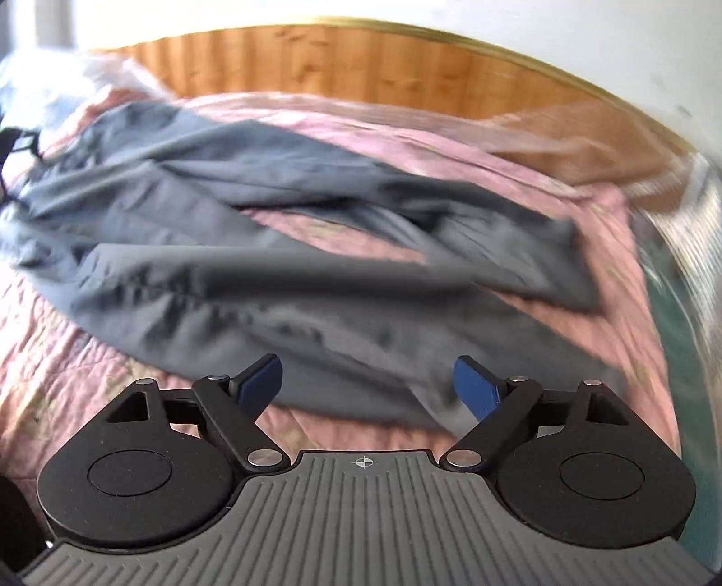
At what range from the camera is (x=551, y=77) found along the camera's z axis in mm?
398

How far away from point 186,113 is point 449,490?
0.720m

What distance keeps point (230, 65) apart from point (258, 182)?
0.365m

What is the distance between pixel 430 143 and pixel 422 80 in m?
0.113

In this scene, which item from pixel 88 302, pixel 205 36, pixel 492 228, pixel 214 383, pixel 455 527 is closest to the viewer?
pixel 455 527

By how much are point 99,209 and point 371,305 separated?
0.398m

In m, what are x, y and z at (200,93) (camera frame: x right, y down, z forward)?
(-0.374, -0.448, 0.586)

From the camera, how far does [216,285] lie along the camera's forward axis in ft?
0.960

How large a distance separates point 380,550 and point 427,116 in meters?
0.597

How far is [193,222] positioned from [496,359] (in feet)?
1.209

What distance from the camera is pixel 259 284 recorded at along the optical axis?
0.976 ft

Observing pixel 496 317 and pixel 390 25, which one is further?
pixel 390 25

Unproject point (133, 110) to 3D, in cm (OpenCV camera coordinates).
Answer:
(-46.5, -36.4, 47.4)

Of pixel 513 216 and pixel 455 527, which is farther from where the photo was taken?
pixel 513 216

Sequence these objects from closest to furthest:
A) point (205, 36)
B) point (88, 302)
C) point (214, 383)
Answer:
point (214, 383), point (88, 302), point (205, 36)

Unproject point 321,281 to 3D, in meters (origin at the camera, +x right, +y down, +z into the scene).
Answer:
(-0.042, -0.011, 0.304)

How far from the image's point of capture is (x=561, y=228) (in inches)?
16.31

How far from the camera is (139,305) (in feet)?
0.899

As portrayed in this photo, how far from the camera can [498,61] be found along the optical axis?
1.351ft

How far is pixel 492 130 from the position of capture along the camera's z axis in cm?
49.6

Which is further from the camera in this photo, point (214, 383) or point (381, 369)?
point (381, 369)

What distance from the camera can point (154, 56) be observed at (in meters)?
0.526

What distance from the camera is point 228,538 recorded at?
3.8 cm
